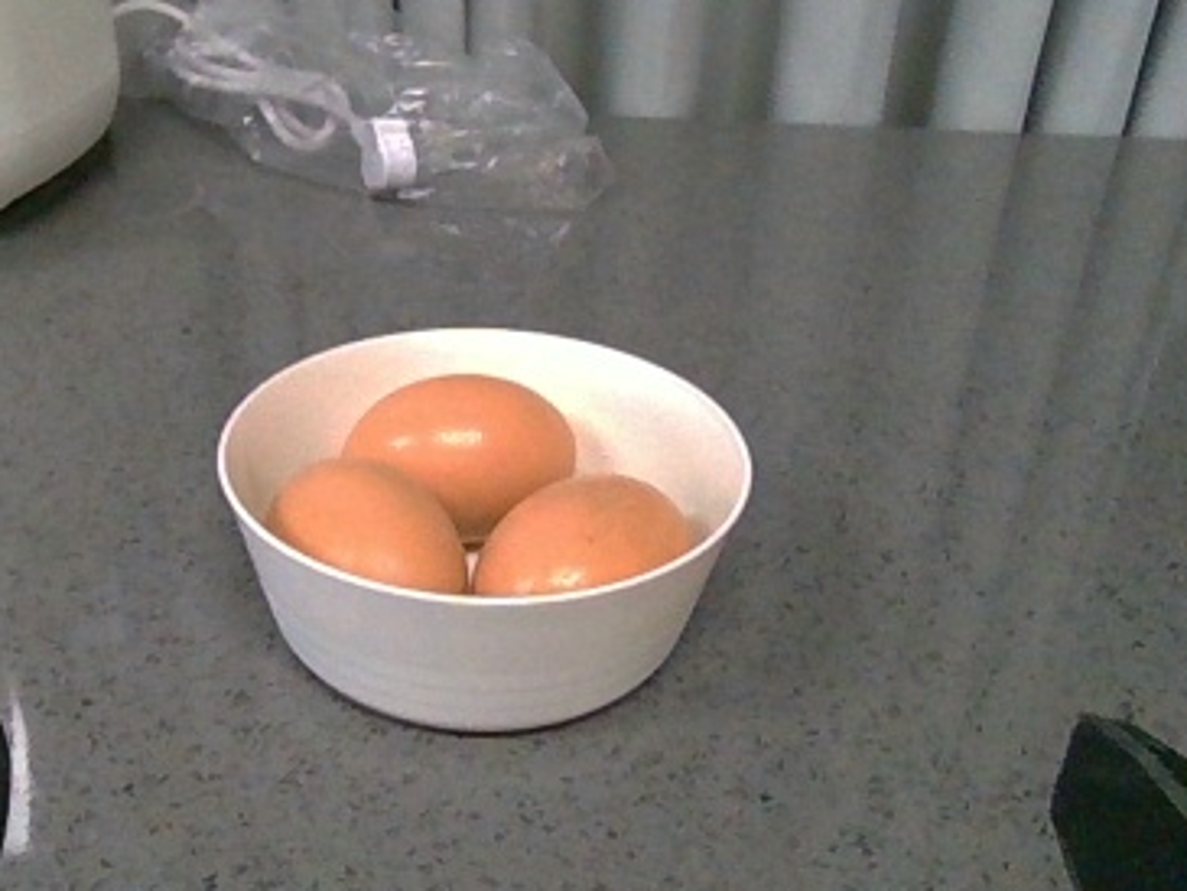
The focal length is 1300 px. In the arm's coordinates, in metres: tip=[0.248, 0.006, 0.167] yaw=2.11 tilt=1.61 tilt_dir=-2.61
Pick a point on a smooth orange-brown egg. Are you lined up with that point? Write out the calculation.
Smooth orange-brown egg: pixel (593, 528)
Where the gripper would land, going straight down: below the image
Gap right in the image ≈ 0.028 m
Gap up in the image ≈ 0.151 m
Image right, in the arm's axes = (cos(yaw), sin(yaw)) = (cos(2.11), sin(2.11)) = (-0.513, 0.858)
Image up, in the arm's axes = (-sin(yaw), cos(yaw)) = (-0.858, -0.513)
Move = gap right × image right + gap up × image up = 0.028 × (-0.513, 0.858) + 0.151 × (-0.858, -0.513) = (-0.144, -0.053) m
New position = tip + move = (0.248, 0.006) + (-0.144, -0.053) = (0.104, -0.047) m
Length of the move = √((-0.144)² + (-0.053)²) = 0.153 m
Lined up (within 0.02 m)? 0.153 ≥ 0.02, so no
